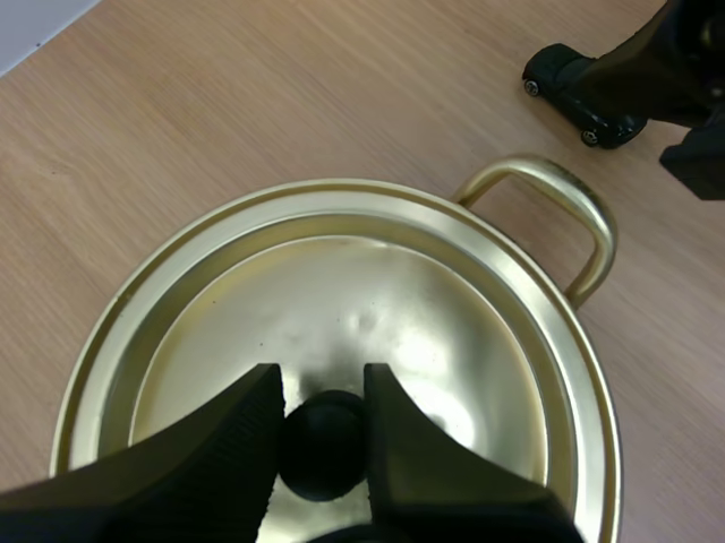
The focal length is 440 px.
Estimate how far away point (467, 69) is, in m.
0.251
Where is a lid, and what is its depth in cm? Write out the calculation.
Position in the image: (325, 277)
Edges: (119, 292), (594, 353)
Span in pixels = sqrt((594 - 119)^2 + (353 - 292)^2) = 479 px
Real span ≈ 15.9 cm
Depth = focal length * real span / span in pixels = 440 * 15.9 / 479 = 14.6 cm
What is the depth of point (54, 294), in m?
0.228
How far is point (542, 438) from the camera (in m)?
0.144
